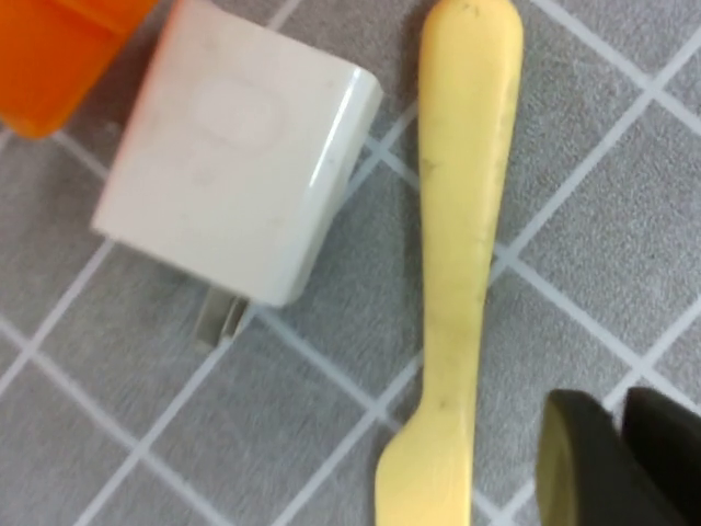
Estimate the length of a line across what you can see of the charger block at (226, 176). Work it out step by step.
Real size: about 5.1 cm
Endpoints: (187, 272), (285, 37)
Size in the image = sqrt((285 - 187)^2 + (272 - 37)^2) = 255 px
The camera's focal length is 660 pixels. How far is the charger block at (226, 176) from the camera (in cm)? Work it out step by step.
Distance from the camera = focal length * real size / size in the image = 660 * 5.1 / 255 = 13.2 cm
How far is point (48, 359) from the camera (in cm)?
17.1
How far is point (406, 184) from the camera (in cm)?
15.6
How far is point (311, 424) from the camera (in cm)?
16.2
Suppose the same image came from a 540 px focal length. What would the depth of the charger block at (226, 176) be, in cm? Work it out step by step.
Distance from the camera = focal length * real size / size in the image = 540 * 5.1 / 255 = 10.8 cm
